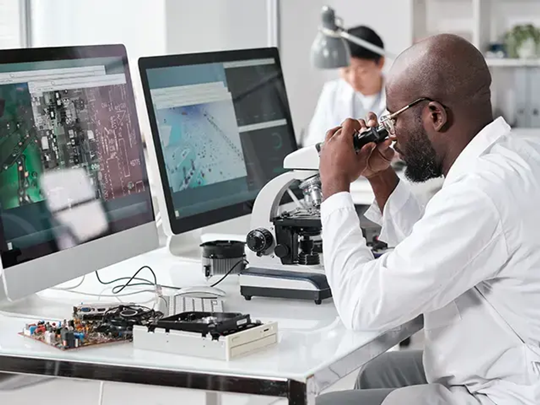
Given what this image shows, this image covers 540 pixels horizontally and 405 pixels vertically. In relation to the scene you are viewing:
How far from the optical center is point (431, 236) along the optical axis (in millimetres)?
1611

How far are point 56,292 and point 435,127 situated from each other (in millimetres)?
872

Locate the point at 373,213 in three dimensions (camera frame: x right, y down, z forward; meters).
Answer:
(0.22, 0.02, 2.16)

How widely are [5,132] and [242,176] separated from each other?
0.82 m

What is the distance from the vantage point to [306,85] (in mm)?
6090

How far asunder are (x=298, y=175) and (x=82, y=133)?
51 cm

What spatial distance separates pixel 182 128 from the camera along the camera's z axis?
232 cm

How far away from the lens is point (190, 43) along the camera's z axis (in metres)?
3.86

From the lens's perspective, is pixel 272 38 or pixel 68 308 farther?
pixel 272 38

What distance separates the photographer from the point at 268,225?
2225 millimetres

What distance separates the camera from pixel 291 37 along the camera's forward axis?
5969 millimetres

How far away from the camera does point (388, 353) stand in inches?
85.2

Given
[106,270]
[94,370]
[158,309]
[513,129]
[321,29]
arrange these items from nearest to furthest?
[94,370], [158,309], [106,270], [321,29], [513,129]

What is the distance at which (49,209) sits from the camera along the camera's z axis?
6.13ft

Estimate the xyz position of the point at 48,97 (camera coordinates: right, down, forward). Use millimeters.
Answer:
(-422, -200, 1888)

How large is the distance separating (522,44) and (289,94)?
1.40 metres

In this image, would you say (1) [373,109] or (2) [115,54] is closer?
(2) [115,54]

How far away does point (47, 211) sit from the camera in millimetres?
1862

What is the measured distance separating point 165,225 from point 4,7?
121cm

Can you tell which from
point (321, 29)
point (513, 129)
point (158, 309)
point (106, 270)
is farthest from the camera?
point (513, 129)

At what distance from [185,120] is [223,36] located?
1.86m

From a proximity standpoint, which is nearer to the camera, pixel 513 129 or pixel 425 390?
pixel 425 390

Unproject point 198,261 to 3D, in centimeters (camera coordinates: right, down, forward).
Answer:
(-18, 14, 244)
